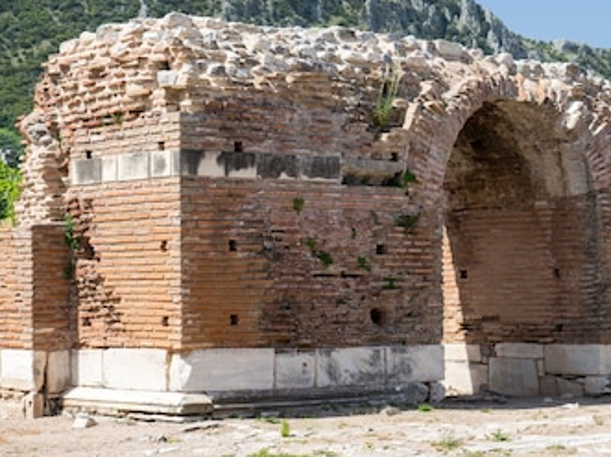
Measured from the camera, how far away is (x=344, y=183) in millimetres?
14155

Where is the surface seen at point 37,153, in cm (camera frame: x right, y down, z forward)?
(-305, -85, 1461)

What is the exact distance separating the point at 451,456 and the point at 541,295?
721 cm

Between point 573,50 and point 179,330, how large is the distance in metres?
56.7

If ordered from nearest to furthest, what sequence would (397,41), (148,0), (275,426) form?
1. (275,426)
2. (397,41)
3. (148,0)

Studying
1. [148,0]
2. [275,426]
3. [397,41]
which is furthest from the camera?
[148,0]

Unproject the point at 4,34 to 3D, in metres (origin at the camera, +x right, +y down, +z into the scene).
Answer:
(-12.93, -8.38, 55.14)

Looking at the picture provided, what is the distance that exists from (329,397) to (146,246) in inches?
99.8

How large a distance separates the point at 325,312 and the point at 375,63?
3.05 meters

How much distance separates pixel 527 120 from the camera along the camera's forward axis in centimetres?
1704

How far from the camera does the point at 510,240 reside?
1796 centimetres

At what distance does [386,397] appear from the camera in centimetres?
1408

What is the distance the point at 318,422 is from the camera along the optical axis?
12748 millimetres

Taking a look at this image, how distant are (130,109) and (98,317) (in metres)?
2.27

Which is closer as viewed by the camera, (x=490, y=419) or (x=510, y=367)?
(x=490, y=419)

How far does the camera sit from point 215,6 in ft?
201

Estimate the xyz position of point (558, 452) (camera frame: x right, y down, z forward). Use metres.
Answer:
(2.14, 1.90, 10.71)

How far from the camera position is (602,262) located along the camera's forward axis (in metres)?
16.9

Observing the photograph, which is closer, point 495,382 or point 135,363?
point 135,363

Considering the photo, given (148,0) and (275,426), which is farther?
(148,0)

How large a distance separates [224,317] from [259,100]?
233 centimetres

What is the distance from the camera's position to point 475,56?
16701 millimetres

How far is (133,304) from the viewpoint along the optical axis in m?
13.4
